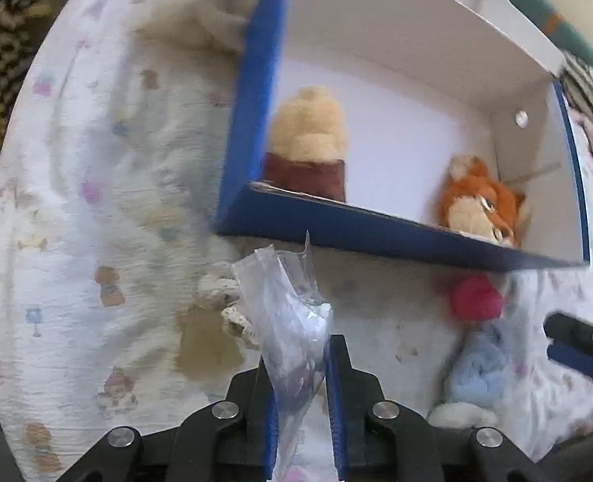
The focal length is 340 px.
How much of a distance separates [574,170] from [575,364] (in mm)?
199

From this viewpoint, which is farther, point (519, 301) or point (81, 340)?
point (519, 301)

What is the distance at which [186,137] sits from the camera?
0.858 ft

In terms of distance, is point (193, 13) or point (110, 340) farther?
point (193, 13)

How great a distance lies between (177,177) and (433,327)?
0.808 ft

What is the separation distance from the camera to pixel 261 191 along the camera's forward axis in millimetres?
148

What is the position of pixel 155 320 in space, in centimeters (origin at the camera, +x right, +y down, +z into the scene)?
(-9.0, 5.0, 20.2)

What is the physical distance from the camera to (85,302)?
0.18 metres

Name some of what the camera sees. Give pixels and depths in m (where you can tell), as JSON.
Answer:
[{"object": "clear plastic bag", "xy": [289, 321]}, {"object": "bed sheet", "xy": [86, 210], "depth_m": 0.201}]

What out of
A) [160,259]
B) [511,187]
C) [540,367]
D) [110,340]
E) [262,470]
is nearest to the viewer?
[262,470]

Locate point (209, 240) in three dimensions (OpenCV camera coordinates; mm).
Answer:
(-61, -1, 235)

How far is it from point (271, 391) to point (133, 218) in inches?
7.23

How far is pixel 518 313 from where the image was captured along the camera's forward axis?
32.2 cm

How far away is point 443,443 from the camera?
0.06 metres

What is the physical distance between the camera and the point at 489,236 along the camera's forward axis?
0.28m

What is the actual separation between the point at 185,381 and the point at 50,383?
0.09 m

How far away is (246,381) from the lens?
0.287ft

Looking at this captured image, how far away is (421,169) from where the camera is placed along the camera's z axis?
1.078 ft
